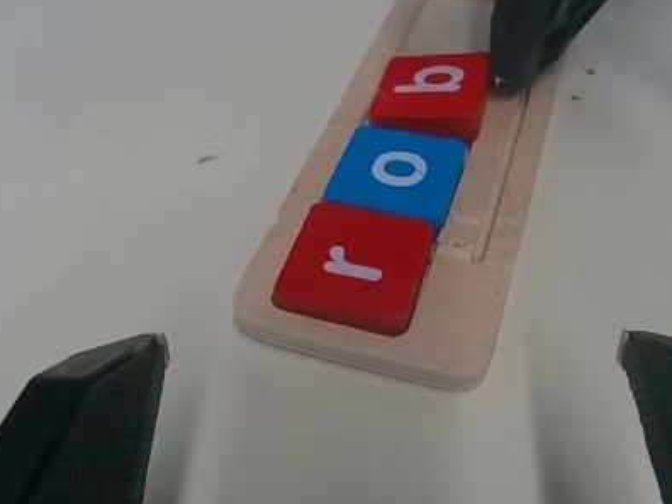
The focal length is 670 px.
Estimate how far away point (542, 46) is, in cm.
18.8
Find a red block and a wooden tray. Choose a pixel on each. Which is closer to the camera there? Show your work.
Red block: at (358, 262), depth ≈ 15.1 cm
Wooden tray: at (440, 16), depth ≈ 23.0 cm
Comparison: 15.1 < 23.0
Closer: red block
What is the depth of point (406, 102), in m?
0.187
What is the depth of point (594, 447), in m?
0.133
